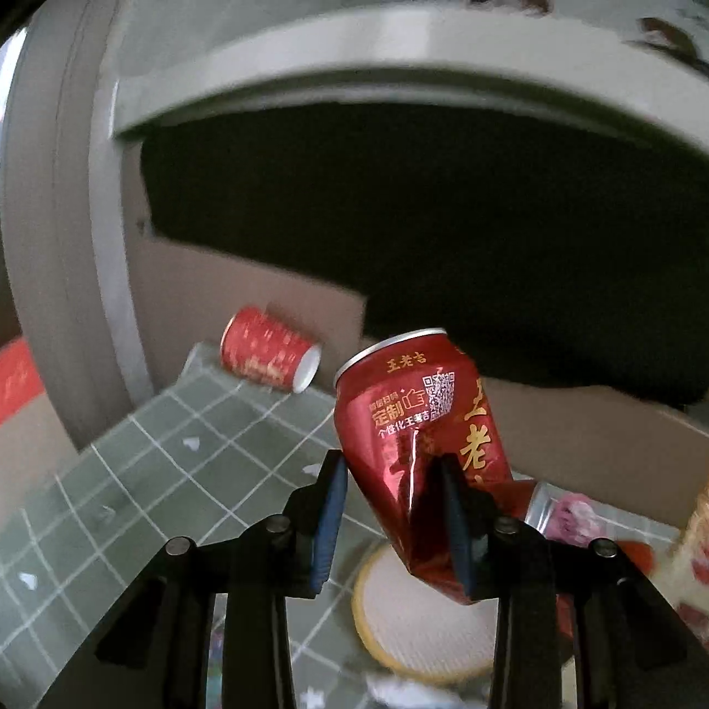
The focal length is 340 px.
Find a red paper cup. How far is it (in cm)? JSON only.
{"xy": [271, 357], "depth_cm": 29.9}
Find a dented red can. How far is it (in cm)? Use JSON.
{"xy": [425, 439], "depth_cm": 11.2}
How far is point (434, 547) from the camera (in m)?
0.103
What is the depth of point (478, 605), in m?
0.175
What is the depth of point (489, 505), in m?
0.087
